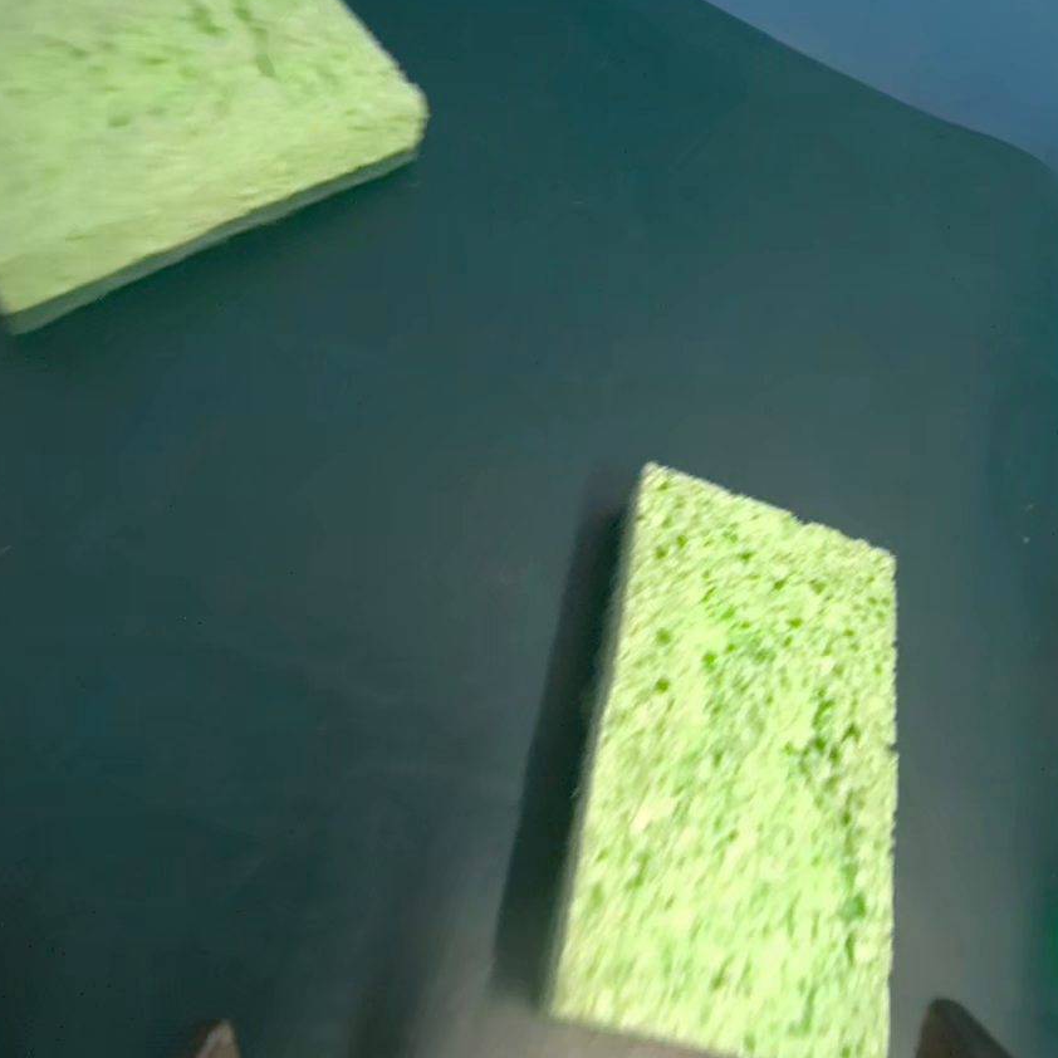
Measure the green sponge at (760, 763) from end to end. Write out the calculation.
True size ≈ 11.4 cm
Endpoints: (714, 1052), (800, 522)
Size in pixels = √((800 − 714)² + (1052 − 522)²) = 537 px
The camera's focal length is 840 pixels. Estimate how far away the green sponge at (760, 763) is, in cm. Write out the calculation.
Depth = focal length × true size / size in pixels = 840 × 11.4 / 537 = 17.8 cm
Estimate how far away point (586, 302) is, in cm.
24.1
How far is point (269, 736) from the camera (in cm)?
17.0
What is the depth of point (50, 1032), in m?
0.142
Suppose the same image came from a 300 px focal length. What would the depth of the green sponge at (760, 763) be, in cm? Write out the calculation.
Depth = focal length × true size / size in pixels = 300 × 11.4 / 537 = 6.4 cm
